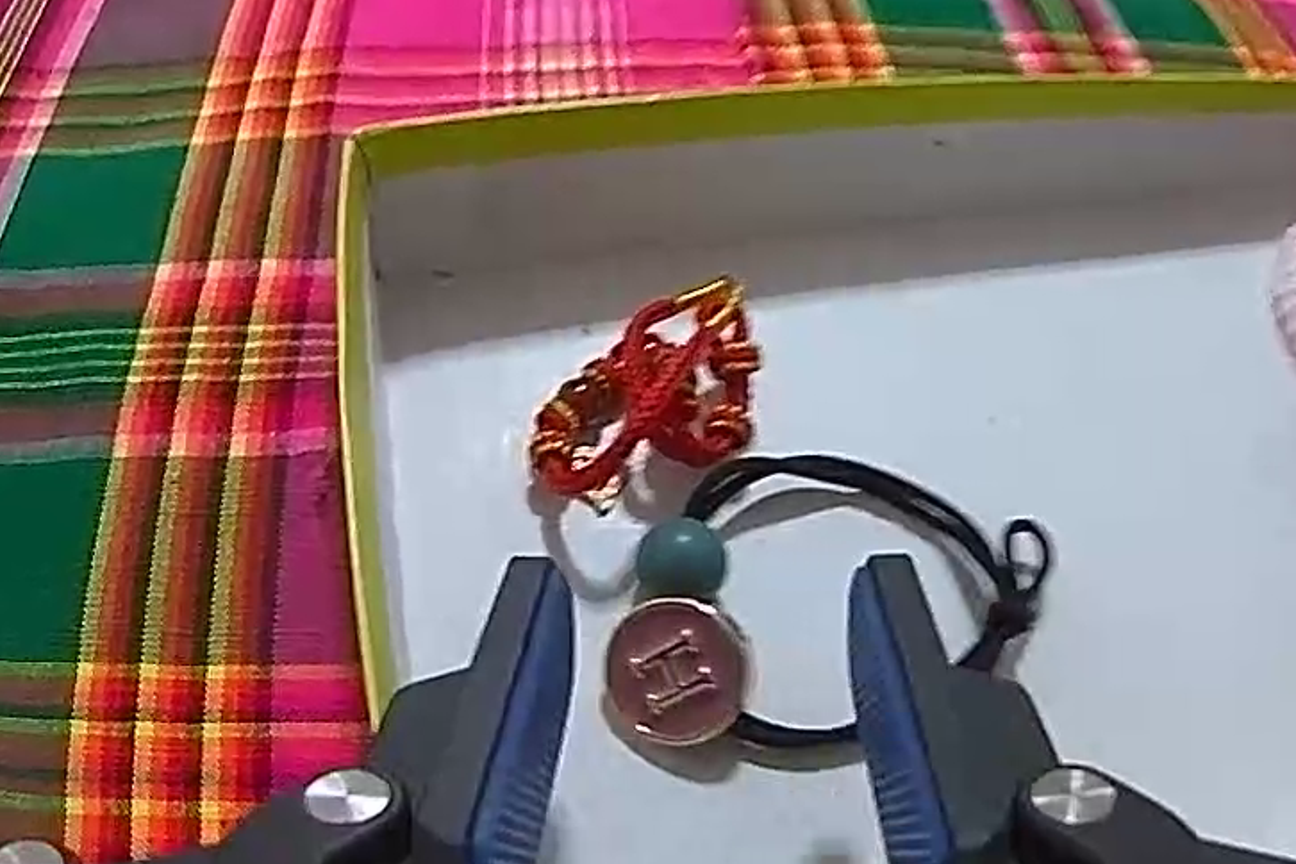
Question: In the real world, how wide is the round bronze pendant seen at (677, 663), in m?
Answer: It's about 0.019 meters across.

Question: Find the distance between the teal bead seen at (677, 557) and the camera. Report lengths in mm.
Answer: 150 millimeters or so.

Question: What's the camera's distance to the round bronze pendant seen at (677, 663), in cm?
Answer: Estimated at 14.2 centimeters.

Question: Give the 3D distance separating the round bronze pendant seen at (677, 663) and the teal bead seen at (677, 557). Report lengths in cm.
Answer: About 1.5 centimeters.

